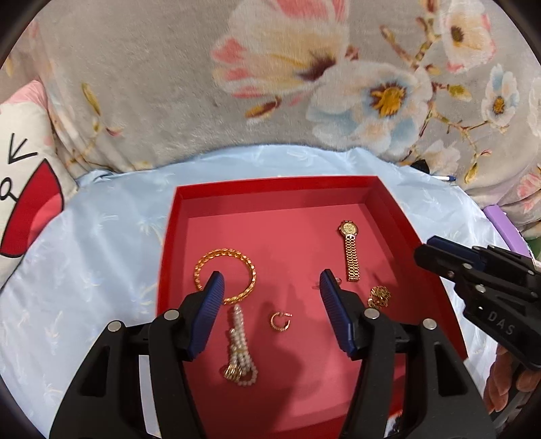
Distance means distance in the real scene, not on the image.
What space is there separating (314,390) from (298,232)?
16.5cm

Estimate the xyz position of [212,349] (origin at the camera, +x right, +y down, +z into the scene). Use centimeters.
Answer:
(-4.8, 10.9, 14.5)

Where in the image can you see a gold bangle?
(225,275)

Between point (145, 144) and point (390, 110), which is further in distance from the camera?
point (145, 144)

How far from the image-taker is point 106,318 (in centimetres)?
14.5

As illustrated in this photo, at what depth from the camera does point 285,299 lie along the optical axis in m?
0.181

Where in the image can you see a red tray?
(271, 198)

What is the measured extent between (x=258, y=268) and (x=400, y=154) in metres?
0.355

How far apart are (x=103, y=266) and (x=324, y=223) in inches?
10.65

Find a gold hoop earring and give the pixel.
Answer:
(280, 321)

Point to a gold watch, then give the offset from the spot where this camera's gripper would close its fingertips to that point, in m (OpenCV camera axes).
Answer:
(351,250), offset (0.089, -0.001, 0.085)

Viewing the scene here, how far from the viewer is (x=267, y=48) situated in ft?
0.644

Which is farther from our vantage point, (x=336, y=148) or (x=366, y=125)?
(x=336, y=148)

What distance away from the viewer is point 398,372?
0.129 m

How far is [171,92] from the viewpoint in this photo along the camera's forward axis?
233 millimetres

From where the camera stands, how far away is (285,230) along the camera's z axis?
0.765 feet

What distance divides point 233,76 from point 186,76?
0.065 metres

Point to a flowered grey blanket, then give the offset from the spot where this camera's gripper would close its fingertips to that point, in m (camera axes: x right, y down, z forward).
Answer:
[271,84], offset (0.001, -0.220, 0.113)

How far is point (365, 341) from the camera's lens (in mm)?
63

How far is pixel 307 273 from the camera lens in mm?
200

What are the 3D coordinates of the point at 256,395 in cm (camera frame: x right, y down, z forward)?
(-1.1, 14.0, 12.1)

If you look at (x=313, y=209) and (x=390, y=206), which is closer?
(x=390, y=206)

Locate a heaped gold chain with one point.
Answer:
[379, 296]
